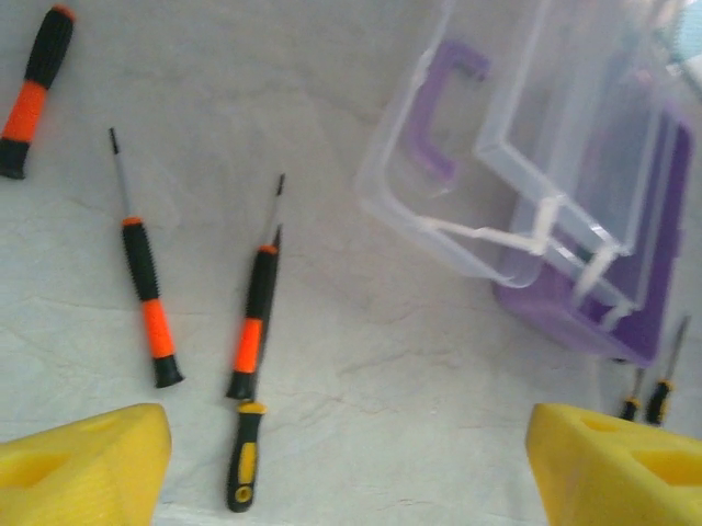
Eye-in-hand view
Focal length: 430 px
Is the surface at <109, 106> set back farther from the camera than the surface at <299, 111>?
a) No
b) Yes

a) No

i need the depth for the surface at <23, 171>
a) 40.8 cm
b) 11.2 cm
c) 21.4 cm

c) 21.4 cm

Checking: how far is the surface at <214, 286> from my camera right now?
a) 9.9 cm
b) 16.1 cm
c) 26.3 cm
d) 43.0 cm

c) 26.3 cm

